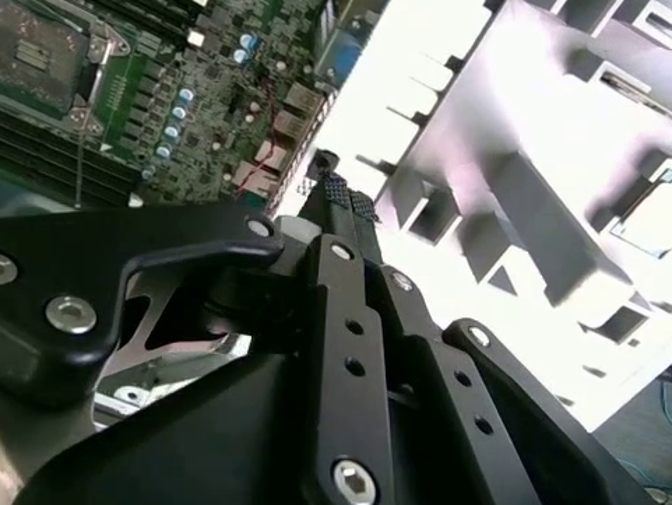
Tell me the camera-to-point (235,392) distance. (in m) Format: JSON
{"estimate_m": 0.08}
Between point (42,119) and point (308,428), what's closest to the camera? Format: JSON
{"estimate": "point (308,428)"}
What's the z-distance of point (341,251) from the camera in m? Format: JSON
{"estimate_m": 0.12}
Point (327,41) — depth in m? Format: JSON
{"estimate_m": 0.23}
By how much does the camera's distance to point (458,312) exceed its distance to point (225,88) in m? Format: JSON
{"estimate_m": 0.12}
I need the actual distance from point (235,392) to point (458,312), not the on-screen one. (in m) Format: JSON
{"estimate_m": 0.40}
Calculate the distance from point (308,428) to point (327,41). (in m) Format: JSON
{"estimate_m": 0.19}
